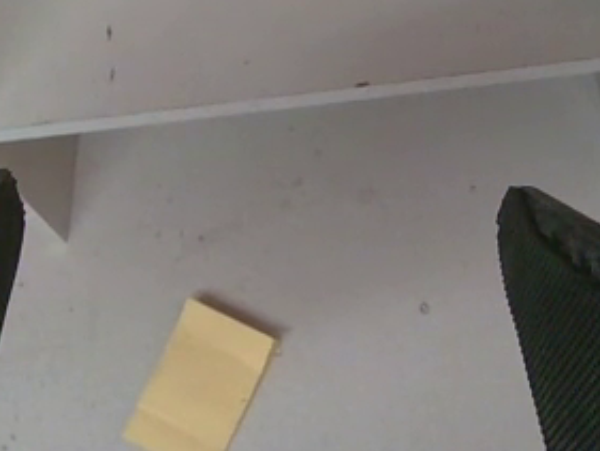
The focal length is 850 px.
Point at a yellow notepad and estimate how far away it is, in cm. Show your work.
Location: (188, 413)
Edge pixels: (156, 370), (242, 412)
Span in pixels = sqrt((242 - 156)^2 + (412 - 370)^2) = 96 px
True span ≈ 4.9 cm
Distance = focal length * true span / span in pixels = 850 * 4.9 / 96 = 43.4 cm
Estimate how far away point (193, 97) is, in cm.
37.3
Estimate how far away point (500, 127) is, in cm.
47.3
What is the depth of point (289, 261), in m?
0.45
